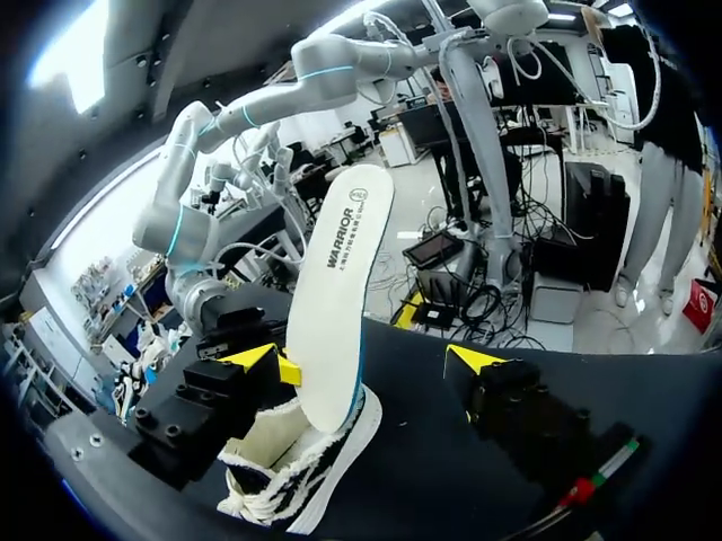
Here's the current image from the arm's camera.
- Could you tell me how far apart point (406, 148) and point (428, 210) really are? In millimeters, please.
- Approximately 1902 millimeters.
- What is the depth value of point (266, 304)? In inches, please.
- Approximately 20.0 inches.
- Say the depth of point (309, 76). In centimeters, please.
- Approximately 36.8 centimeters.
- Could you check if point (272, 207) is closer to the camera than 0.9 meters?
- No.
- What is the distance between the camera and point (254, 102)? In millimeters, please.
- Approximately 411 millimeters.
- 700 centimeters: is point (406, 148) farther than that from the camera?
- No.
